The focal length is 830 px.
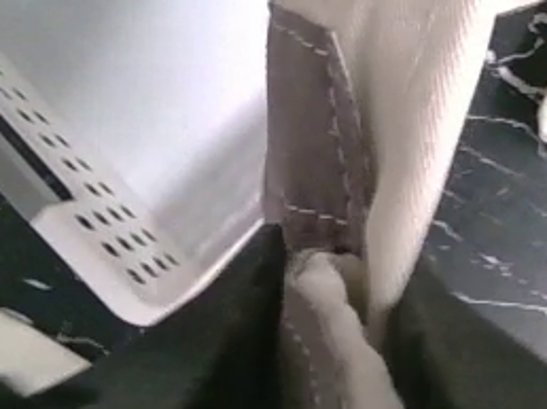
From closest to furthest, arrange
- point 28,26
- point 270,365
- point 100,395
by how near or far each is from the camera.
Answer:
1. point 100,395
2. point 270,365
3. point 28,26

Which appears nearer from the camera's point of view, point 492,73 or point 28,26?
point 492,73

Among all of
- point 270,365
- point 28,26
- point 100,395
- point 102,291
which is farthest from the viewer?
point 28,26

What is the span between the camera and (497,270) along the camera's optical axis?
1.256 ft

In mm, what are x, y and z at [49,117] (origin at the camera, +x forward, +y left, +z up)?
(393, 103, 41)

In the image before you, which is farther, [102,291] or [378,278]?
[102,291]

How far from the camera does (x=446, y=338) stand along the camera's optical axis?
0.093 metres

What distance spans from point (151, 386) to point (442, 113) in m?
0.048

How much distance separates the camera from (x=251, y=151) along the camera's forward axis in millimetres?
395

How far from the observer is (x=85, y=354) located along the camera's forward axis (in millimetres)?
409

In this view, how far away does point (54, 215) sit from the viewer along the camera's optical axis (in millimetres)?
323

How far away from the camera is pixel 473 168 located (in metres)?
0.383

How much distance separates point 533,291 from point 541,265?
0.041ft

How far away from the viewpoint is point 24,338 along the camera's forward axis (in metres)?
0.409

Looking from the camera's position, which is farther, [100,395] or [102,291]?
[102,291]

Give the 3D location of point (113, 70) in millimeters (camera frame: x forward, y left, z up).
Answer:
(402, 76, 65)

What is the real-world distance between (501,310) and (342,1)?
0.295 m

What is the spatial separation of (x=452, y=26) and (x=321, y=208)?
1.45 inches

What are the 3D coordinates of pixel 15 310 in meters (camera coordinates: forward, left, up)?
(0.413, 0.123, -0.050)

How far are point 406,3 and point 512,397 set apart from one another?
0.053 m

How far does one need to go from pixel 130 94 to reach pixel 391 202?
1.021ft

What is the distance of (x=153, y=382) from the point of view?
81mm

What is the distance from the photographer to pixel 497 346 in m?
0.091
